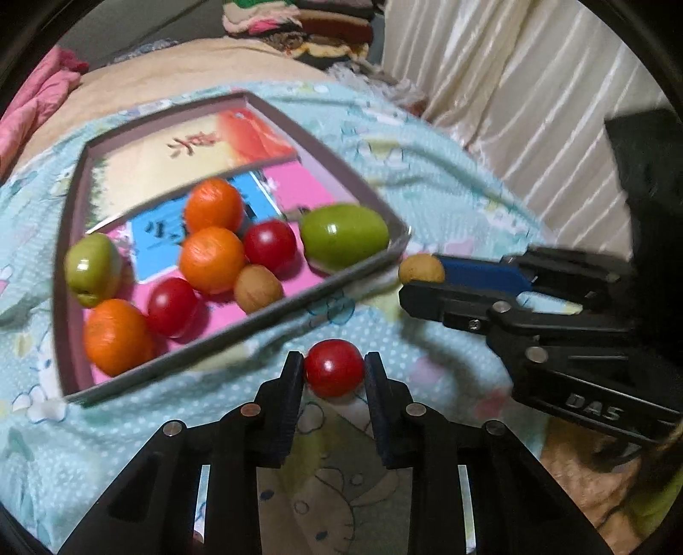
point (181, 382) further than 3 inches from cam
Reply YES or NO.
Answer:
YES
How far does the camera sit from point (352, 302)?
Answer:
6.7 inches
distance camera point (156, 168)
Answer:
7.0 inches
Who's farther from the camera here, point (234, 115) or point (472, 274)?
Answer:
point (234, 115)
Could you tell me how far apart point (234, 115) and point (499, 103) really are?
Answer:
53.5 inches
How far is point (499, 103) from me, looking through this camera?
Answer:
34.8 inches
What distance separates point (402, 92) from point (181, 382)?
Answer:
54.4 inches
